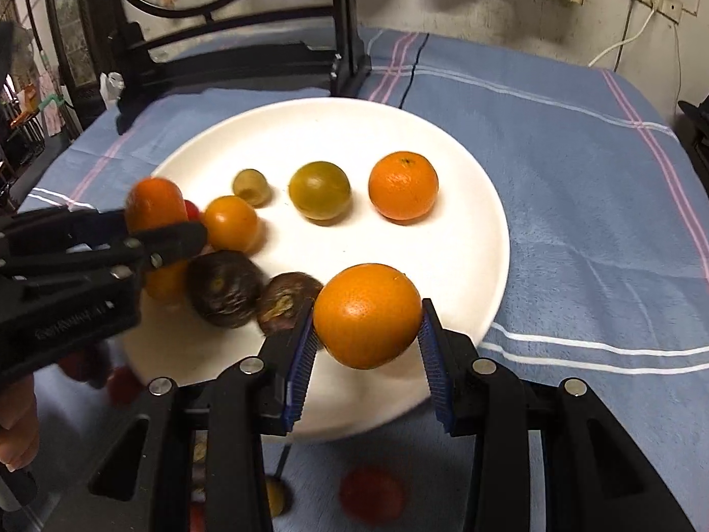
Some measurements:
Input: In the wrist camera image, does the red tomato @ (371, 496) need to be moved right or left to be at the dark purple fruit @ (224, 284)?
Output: Left
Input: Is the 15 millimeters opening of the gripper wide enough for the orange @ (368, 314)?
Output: No
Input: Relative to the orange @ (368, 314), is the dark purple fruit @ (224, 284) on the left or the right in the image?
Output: Left
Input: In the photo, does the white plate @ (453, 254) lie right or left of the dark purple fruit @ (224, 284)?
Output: Right
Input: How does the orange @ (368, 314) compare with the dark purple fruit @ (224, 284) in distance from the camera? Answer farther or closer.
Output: Closer
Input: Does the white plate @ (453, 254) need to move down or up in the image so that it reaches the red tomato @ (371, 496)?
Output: Down
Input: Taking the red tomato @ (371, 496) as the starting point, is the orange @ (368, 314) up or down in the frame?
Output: Up
